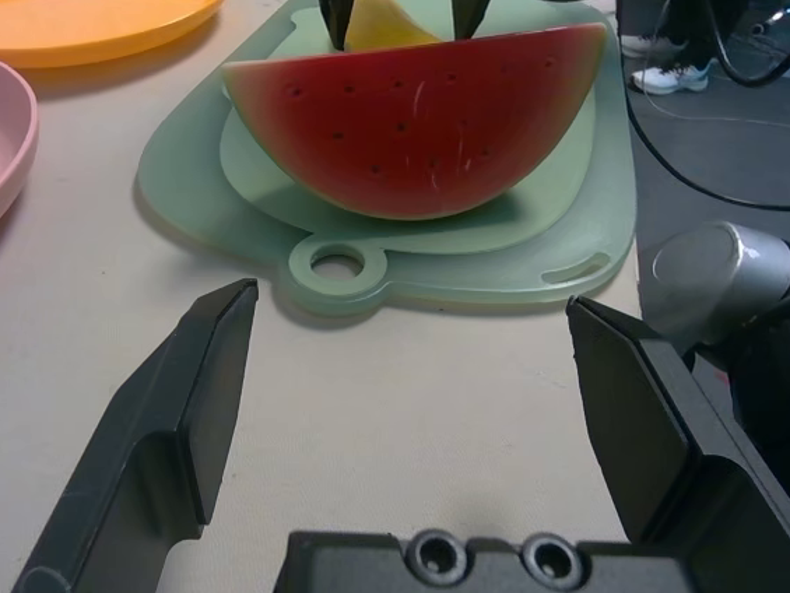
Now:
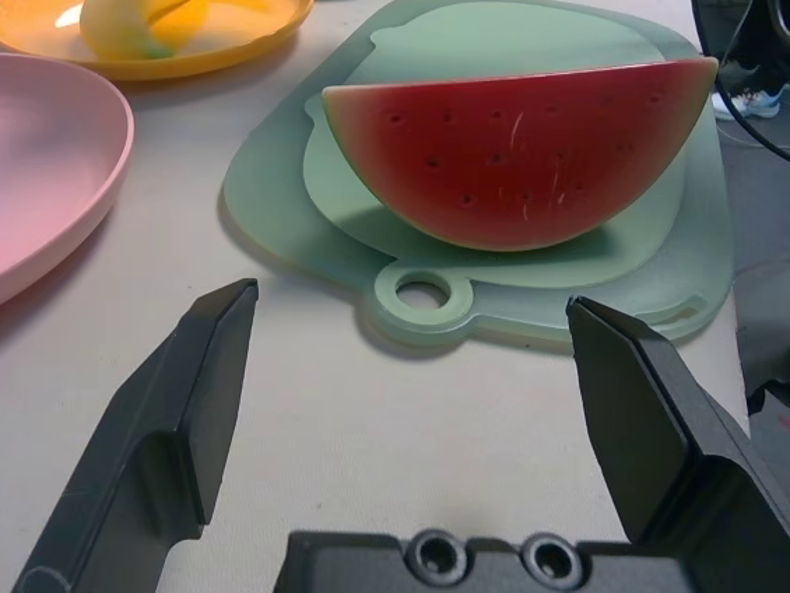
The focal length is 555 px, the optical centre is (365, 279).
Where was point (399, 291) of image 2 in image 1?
[314, 265]
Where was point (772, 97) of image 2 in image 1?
[700, 71]
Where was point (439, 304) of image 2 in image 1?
[354, 274]
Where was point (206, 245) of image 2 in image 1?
[120, 230]
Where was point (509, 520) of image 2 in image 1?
[420, 475]
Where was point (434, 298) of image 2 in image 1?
[349, 269]
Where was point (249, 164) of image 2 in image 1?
[165, 148]
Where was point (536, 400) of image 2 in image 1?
[448, 361]
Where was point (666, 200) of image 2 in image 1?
[574, 164]
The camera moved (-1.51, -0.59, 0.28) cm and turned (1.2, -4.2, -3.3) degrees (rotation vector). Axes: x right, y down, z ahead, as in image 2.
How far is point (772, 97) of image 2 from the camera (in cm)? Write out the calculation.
Match in image 1: (700, 71)
Lens distortion: small
With the camera's turn undone = (700, 71) rotated by (-1.2, 4.2, 3.3) degrees = (767, 96)
Parallax in x = 767 − 772 = -5 px, too small to triangulate
Depth by eye ≈ 183.6 cm
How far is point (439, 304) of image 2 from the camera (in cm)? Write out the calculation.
Match in image 1: (354, 274)
Lens distortion: small
With the camera's turn undone = (354, 274) rotated by (-1.2, 4.2, 3.3) degrees = (395, 286)
Parallax in x = 395 − 439 = -44 px
Pixels from centre = 395 − 365 = 30 px
Depth = (focal length × move right − pixels from centre × move ahead) ÷ parallax = (555 × (-1.51) − 30 × 0.28) ÷ (-44) = (-838.05 − 8.4) ÷ (-44) = -846.45 ÷ (-44) = 19.2 cm
